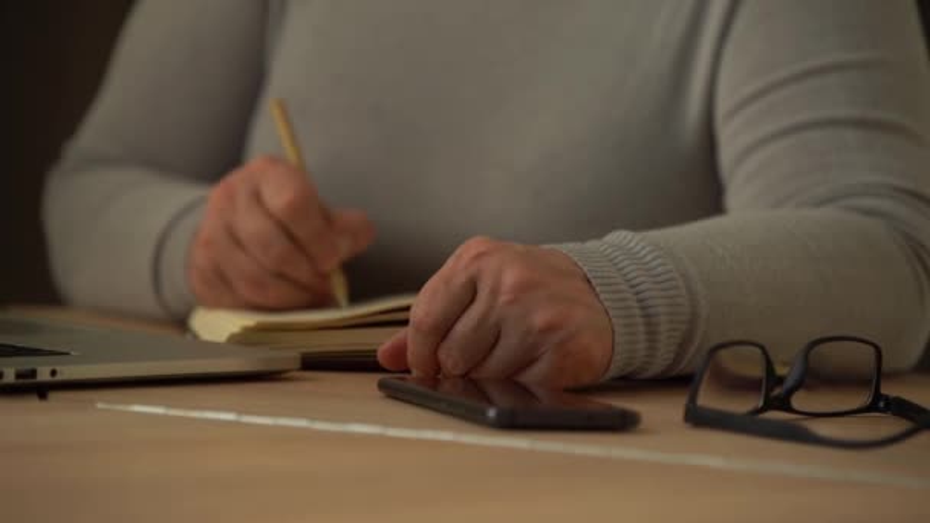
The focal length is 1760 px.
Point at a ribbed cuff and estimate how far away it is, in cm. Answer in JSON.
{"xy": [637, 302], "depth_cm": 92.5}
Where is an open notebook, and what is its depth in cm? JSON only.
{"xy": [311, 331], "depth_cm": 101.8}
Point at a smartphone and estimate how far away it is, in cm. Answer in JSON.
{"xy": [510, 404], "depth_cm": 77.3}
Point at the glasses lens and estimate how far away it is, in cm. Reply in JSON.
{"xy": [837, 378], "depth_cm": 91.2}
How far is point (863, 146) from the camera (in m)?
1.146
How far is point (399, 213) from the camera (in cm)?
145.0
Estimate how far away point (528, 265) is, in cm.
89.6
